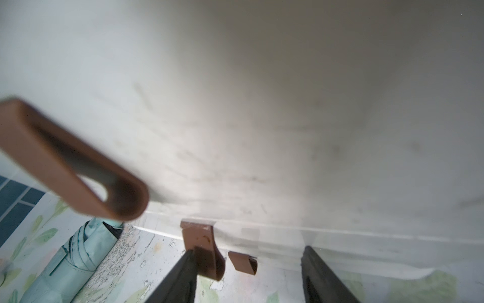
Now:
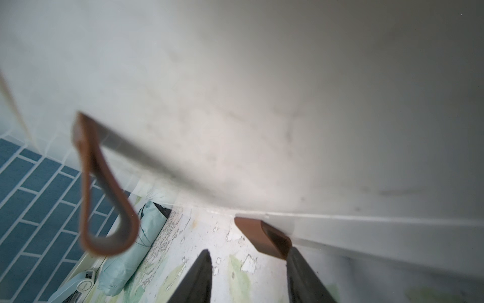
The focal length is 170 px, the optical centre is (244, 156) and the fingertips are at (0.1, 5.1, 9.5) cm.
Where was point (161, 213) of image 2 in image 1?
[112, 235]
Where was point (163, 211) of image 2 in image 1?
[114, 232]
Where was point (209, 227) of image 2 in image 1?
[175, 251]
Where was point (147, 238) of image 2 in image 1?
[92, 262]
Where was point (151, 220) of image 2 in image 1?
[99, 243]
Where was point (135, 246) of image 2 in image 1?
[77, 272]
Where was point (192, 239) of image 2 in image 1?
[156, 262]
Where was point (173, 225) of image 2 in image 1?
[127, 247]
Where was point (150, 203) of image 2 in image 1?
[99, 224]
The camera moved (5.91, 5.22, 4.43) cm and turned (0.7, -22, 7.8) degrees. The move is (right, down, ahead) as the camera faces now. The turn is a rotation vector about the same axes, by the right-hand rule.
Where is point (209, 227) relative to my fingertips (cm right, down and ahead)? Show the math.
In image 1: (175, 251)
Lens distortion: small
With the camera's turn undone = (175, 251) rotated by (-0.7, 22, -7.8) degrees = (256, 252)
Shift in x = 256 - 209 = 47 px
Pixels from centre = 256 - 244 = 12 px
Depth = (focal length * move right - pixels from centre * move ahead) / shift = (170 * 5.91 - 12 * 4.43) / 47 = (1004.7 - 53.16) / 47 = 951.54 / 47 = 20.2 cm
Right of the camera ~ -4.1 cm
Down from the camera ~ 7.8 cm
From the fingertips = (right, down, depth) - fingertips = (-4.1, 7.8, 20.2) - (0.1, 5.1, 9.5) = (-4.2, 2.7, 10.7) cm
If I closed now, would that point be between the fingertips? no
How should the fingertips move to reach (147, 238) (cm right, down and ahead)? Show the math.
In image 1: (92, 262)
Lens distortion: small
With the camera's turn undone = (92, 262) rotated by (-0.7, 22, -7.8) degrees = (194, 256)
Shift in x = 194 - 147 = 47 px
Pixels from centre = 194 - 244 = -50 px
Depth = (focal length * move right - pixels from centre * move ahead) / shift = (170 * 5.91 - (-50) * 4.43) / 47 = (1004.7 - (-221.5)) / 47 = 1226.2 / 47 = 26.1 cm
Right of the camera ~ -14.9 cm
Down from the camera ~ 11.7 cm
From the fingertips = (right, down, depth) - fingertips = (-14.9, 11.7, 26.1) - (0.1, 5.1, 9.5) = (-15.0, 6.6, 16.6) cm
If I closed now, would that point be between the fingertips? no
